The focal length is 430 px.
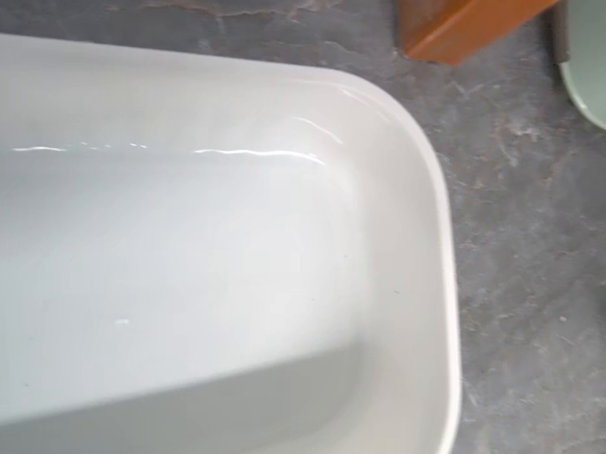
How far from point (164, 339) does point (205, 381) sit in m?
0.025

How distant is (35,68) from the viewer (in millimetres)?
139

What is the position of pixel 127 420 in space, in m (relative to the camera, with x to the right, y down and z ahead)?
(-0.069, 0.075, 0.195)

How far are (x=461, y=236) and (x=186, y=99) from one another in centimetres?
16.5

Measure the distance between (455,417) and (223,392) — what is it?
103mm

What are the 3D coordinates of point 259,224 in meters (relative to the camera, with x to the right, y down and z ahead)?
(-0.018, -0.001, 0.213)

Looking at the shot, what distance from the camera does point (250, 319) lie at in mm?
210

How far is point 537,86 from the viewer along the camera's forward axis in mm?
269

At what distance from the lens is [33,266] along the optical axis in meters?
0.190

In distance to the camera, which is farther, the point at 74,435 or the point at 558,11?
the point at 558,11

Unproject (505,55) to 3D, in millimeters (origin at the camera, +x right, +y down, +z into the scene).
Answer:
(132, -104, 262)

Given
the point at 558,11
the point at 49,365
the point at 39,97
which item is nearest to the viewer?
the point at 39,97

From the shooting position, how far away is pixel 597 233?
0.914 ft

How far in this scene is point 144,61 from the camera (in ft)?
0.474

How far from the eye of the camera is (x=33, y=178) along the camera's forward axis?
0.191 metres

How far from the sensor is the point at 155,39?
0.208m

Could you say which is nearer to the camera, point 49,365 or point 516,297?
point 49,365

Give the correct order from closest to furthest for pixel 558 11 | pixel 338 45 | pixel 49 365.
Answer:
pixel 49 365 → pixel 338 45 → pixel 558 11

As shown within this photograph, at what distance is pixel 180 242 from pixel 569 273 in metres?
0.245

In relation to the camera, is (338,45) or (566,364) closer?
(338,45)

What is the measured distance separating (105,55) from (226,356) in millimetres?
123

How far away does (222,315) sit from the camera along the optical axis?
207 millimetres
